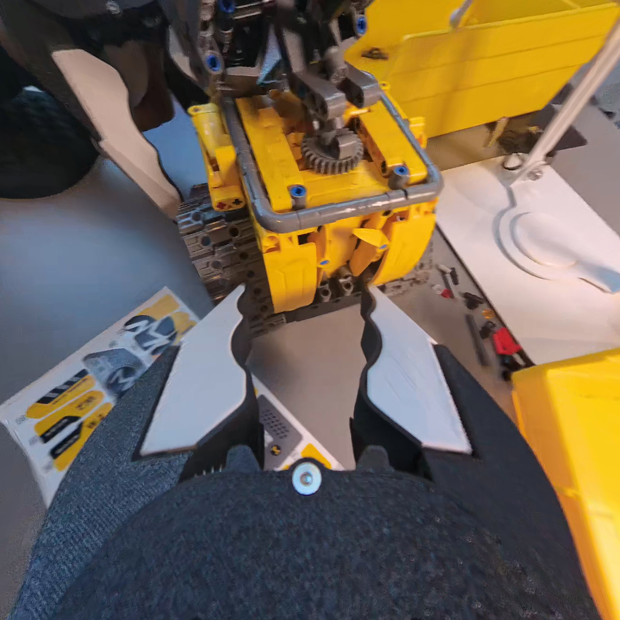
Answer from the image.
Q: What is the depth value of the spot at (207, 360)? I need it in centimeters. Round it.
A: 8 centimeters
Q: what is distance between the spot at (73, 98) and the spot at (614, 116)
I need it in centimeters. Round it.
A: 264 centimeters
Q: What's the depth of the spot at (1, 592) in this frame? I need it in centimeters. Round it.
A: 14 centimeters
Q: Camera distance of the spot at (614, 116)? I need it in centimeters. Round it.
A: 156 centimeters
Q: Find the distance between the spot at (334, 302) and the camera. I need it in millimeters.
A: 173 millimeters
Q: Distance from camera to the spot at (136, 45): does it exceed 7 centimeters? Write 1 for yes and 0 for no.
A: 1
